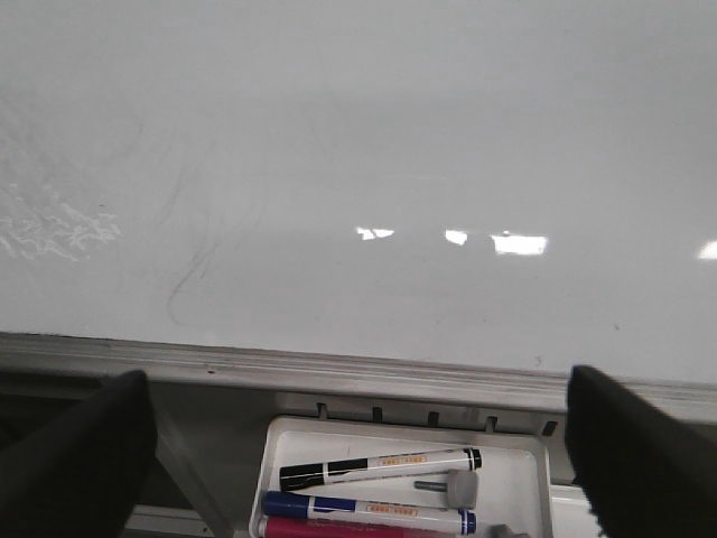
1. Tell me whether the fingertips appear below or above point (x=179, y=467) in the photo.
Above
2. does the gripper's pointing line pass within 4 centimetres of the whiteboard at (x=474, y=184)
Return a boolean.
False
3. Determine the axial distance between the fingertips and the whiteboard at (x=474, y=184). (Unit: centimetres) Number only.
14.8
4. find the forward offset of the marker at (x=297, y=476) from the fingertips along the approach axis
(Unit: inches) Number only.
8.4
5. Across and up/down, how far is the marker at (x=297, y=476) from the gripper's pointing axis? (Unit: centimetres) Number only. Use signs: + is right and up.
-4.4, -21.3
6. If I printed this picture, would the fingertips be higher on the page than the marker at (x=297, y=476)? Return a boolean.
True
